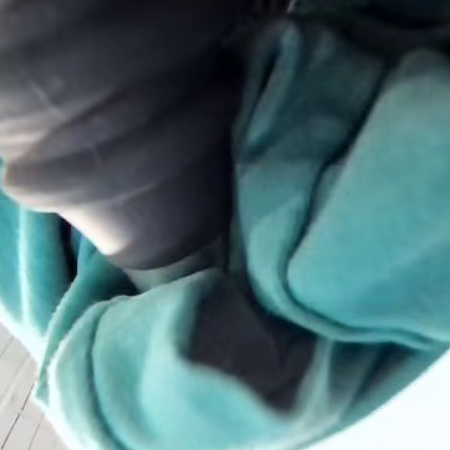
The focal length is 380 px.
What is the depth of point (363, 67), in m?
0.07
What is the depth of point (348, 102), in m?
0.07
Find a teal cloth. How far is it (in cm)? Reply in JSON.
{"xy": [417, 189], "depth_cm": 5.9}
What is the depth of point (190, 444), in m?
0.07
